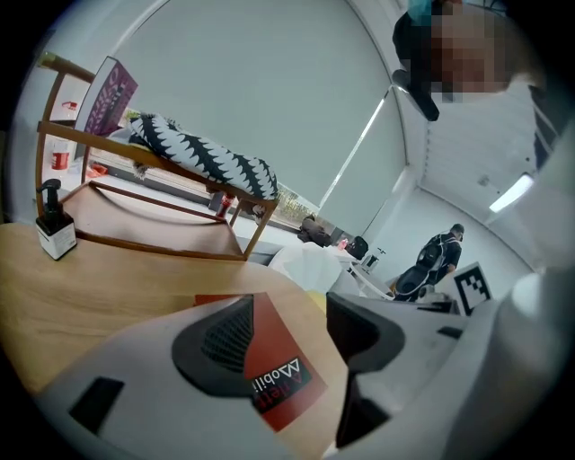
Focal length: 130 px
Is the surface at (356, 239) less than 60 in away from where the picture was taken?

Nope.

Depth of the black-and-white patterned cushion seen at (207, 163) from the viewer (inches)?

8.2 in.

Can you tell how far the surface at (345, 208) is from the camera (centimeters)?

158.8 cm.

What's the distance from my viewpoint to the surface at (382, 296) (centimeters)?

101.8 cm.

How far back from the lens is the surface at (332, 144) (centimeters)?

97.3 cm.

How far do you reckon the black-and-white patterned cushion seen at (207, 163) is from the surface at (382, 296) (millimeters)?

1461 mm.

